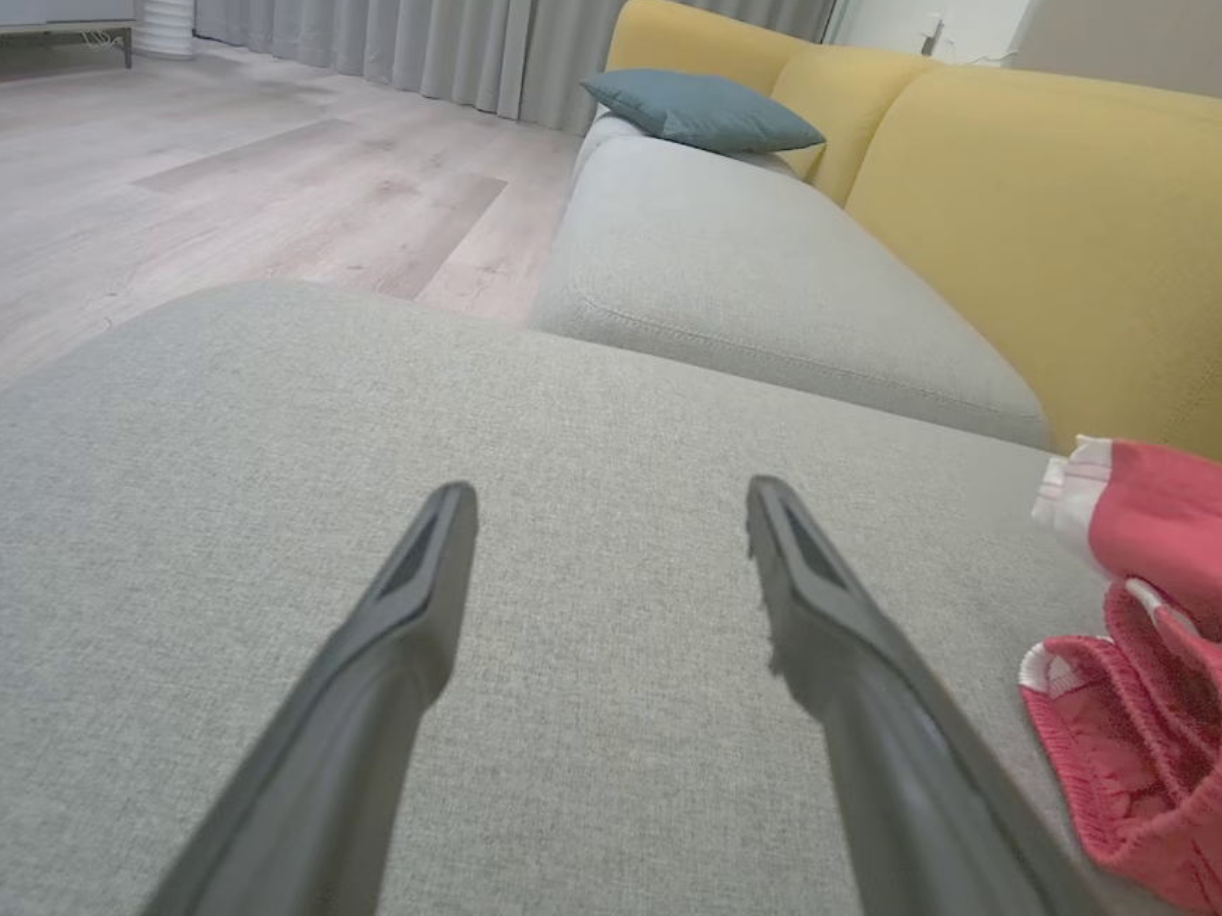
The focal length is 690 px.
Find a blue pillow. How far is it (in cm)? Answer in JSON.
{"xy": [702, 111], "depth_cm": 161.8}
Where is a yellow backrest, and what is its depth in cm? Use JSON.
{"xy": [1183, 244], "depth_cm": 65.5}
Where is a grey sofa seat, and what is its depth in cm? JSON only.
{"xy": [777, 284], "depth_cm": 74.5}
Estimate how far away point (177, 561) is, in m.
0.24
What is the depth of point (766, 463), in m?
0.38
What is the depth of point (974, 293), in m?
0.99
